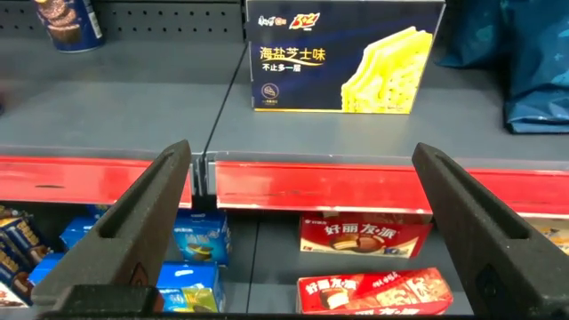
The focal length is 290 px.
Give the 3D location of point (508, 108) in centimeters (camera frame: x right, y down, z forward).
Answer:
(23.7, -5.4, 30.2)

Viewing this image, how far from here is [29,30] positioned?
480 millimetres

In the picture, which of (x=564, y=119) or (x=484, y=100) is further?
(x=484, y=100)

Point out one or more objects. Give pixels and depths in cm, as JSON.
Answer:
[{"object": "navy cheese-wafer box", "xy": [342, 58], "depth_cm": 29.3}]

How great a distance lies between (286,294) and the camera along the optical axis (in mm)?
586

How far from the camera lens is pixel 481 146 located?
273 mm

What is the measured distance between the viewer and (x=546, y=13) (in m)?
0.294

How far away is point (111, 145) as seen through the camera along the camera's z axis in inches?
10.57

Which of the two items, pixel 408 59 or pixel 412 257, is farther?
pixel 412 257

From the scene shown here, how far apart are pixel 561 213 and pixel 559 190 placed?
0.025m

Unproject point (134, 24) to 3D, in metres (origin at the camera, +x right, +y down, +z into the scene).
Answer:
(-0.245, -0.223, 0.479)

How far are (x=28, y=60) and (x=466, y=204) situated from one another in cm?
55.4

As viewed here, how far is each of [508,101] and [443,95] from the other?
6.7 centimetres

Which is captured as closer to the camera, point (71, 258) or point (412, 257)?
point (71, 258)

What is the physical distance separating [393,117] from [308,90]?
9.9 centimetres

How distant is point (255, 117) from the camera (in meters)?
0.312

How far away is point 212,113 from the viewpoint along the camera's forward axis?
1.037 feet

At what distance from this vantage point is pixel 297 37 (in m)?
0.279
